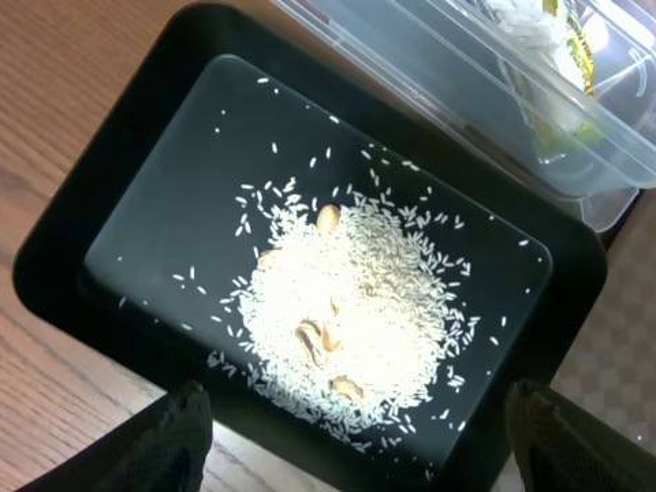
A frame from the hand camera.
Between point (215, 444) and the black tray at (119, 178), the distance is 17 centimetres.
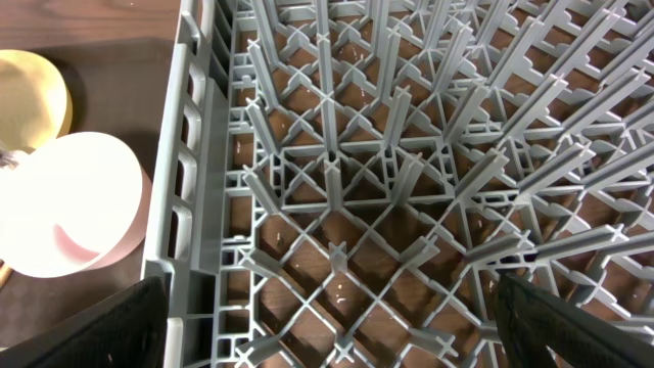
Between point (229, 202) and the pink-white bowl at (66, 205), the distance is 15 centimetres.
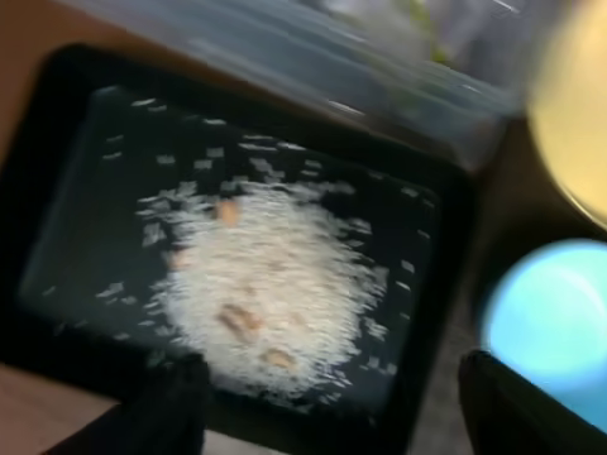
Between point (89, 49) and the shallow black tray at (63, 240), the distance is 12 centimetres.
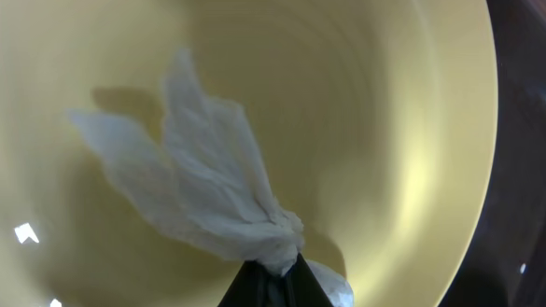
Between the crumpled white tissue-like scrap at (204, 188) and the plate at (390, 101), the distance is 8 centimetres.
